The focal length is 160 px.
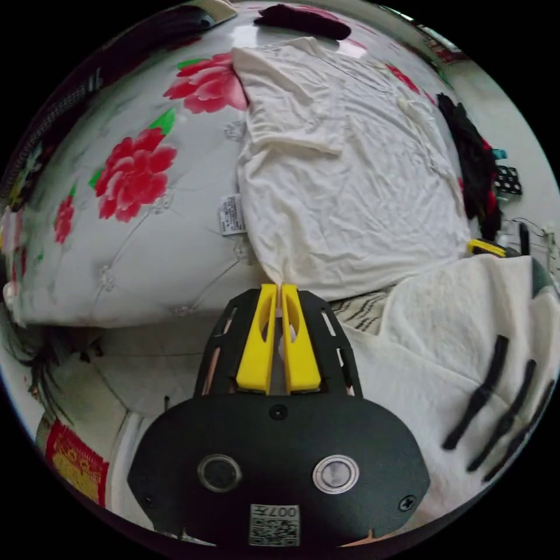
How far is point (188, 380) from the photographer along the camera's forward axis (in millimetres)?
1203

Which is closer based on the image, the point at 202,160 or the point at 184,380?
the point at 202,160

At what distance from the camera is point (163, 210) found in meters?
0.17

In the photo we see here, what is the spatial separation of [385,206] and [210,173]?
28.1 cm

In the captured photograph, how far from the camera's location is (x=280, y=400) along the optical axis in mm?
49

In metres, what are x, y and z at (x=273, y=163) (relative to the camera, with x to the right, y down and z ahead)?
(-0.011, -0.162, 0.185)

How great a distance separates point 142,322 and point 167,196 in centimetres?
20.0

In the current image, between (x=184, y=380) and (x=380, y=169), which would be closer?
(x=380, y=169)

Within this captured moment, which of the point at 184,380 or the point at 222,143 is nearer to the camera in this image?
the point at 222,143

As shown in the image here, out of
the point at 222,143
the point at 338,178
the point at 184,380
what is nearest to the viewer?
the point at 222,143

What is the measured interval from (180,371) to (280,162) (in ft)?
5.39

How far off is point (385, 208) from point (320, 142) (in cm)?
15.4

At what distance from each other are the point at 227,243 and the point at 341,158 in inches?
8.50

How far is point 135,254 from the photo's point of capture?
173mm

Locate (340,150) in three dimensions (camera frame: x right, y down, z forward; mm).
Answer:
(91, -206, 193)

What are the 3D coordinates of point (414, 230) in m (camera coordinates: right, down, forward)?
(0.270, -0.112, 0.258)

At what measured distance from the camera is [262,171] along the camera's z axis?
0.18 meters

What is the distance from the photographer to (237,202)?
189mm

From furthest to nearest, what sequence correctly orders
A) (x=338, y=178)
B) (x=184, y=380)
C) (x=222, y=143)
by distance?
1. (x=184, y=380)
2. (x=338, y=178)
3. (x=222, y=143)

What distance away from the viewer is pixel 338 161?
0.20 meters

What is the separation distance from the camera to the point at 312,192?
0.20 metres

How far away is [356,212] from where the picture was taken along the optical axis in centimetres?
22.2

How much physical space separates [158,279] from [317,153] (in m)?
0.29
